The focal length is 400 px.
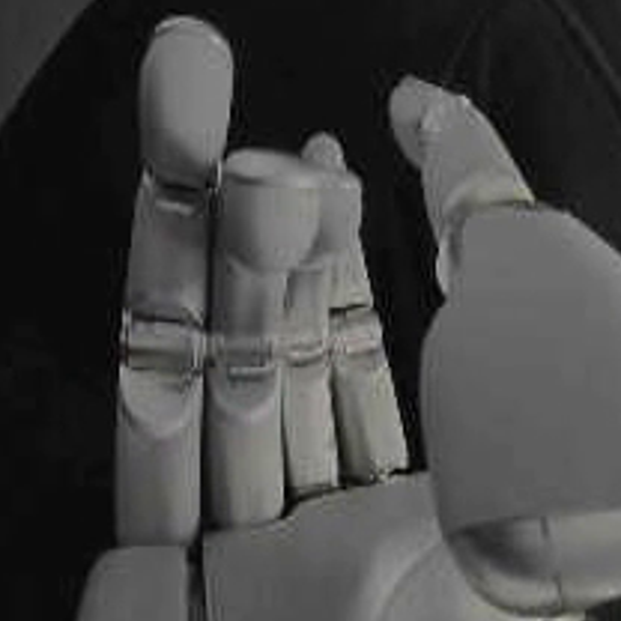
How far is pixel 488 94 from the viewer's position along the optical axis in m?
0.72

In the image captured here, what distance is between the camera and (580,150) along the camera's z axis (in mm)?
815

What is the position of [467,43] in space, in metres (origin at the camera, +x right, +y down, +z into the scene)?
(0.307, -0.439, 0.693)

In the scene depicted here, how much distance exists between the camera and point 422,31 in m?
0.65

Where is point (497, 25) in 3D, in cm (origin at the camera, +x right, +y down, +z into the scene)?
(39.6, -50.6, 71.8)

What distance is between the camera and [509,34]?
2.392 feet

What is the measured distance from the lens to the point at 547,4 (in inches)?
30.15

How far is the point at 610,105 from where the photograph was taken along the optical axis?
853 mm

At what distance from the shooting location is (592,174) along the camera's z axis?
83.2 cm

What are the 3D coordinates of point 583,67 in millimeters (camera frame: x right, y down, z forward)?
(719, -523, 813)

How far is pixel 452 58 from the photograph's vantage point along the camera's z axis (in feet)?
2.24

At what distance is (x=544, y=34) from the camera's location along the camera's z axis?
76.5 cm
